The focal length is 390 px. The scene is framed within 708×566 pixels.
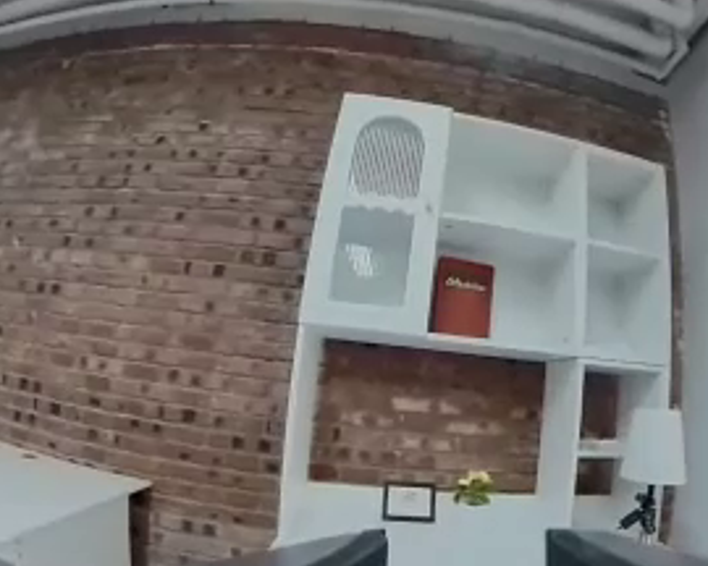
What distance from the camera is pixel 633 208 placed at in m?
1.132

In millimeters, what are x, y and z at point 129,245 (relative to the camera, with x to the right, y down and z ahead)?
(-806, -146, 1430)

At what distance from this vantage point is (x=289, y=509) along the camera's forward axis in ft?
2.896

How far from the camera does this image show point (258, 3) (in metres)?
1.617

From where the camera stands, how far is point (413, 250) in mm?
977

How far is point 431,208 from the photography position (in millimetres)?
1003

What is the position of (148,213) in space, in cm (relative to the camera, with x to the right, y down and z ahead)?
(-74.9, -25.7, 145.6)

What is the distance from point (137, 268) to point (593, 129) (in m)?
1.828

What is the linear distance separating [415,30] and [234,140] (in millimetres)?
878

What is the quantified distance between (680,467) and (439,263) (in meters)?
0.841

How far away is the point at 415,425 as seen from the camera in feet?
3.854

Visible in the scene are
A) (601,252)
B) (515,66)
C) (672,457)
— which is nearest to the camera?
(672,457)

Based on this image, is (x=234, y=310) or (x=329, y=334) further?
(x=234, y=310)

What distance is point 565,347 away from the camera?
3.067 ft

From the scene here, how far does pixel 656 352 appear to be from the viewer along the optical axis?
0.891 meters

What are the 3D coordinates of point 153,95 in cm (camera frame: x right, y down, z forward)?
(-85.0, -77.1, 160.7)

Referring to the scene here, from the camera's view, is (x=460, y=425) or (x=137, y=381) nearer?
(x=460, y=425)

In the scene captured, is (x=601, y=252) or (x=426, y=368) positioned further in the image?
(x=426, y=368)

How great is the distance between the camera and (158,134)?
5.070 ft

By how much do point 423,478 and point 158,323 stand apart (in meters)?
1.005

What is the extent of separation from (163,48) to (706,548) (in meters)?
2.929

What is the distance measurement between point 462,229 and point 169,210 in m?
1.036

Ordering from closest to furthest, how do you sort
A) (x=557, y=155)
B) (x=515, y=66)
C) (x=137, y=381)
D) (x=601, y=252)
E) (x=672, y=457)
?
(x=672, y=457)
(x=601, y=252)
(x=557, y=155)
(x=137, y=381)
(x=515, y=66)
